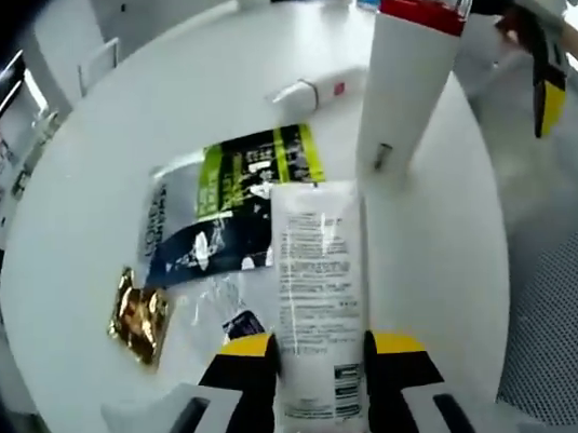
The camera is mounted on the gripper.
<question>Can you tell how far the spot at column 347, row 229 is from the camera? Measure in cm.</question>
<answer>11.5cm</answer>
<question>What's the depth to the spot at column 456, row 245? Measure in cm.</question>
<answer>12.9cm</answer>
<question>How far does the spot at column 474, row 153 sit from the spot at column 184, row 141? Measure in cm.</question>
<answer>29.2cm</answer>
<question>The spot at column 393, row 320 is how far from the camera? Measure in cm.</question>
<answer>11.4cm</answer>
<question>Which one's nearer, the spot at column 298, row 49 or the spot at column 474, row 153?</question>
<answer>the spot at column 474, row 153</answer>
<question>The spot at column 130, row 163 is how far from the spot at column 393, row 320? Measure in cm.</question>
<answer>29.4cm</answer>
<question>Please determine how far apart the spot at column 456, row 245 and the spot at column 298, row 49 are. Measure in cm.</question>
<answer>35.2cm</answer>
